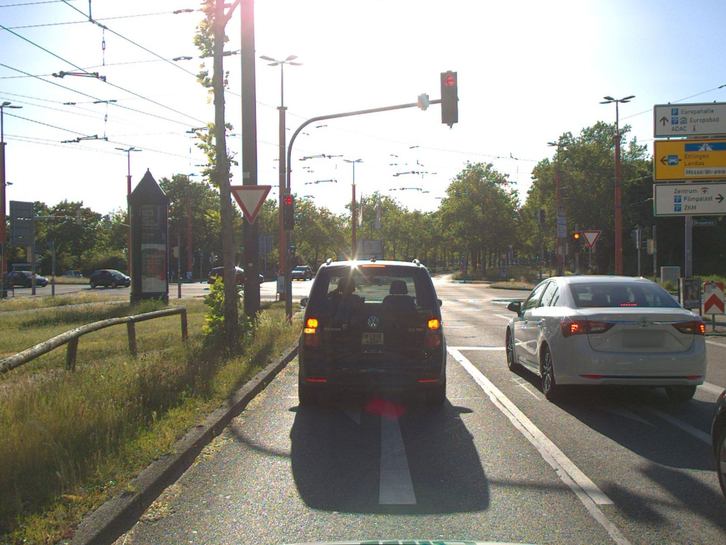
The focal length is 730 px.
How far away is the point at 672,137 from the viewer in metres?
22.5

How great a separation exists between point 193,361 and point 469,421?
165 inches

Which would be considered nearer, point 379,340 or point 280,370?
point 379,340

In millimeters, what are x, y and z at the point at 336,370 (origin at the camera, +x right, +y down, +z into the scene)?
(-293, 1014, 7984)

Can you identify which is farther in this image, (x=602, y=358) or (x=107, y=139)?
(x=107, y=139)

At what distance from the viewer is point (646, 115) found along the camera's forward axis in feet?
73.4

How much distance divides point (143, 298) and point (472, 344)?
14588mm

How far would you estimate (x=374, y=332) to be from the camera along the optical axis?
7.99 meters

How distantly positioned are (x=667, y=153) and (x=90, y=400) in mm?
19862

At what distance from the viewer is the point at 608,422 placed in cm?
758

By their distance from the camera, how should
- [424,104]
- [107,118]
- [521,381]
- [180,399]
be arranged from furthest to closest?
1. [107,118]
2. [424,104]
3. [521,381]
4. [180,399]

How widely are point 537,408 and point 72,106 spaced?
61.7 feet

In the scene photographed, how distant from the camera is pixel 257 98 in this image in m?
14.6

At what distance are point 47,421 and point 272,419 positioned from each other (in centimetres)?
244

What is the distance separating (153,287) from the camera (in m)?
30.0

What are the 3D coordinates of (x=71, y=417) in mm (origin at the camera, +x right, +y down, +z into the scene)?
(-2466, 1170, 6269)

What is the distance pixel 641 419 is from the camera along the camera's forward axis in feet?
24.8

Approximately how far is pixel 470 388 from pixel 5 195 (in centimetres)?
4908

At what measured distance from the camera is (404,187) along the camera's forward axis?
121 ft

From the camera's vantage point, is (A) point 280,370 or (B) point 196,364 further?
(A) point 280,370

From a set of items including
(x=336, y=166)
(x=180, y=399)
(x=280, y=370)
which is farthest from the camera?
(x=336, y=166)

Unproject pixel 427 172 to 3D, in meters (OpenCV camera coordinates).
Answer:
(3.40, -5.01, 38.70)

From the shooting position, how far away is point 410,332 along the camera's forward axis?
26.0 ft
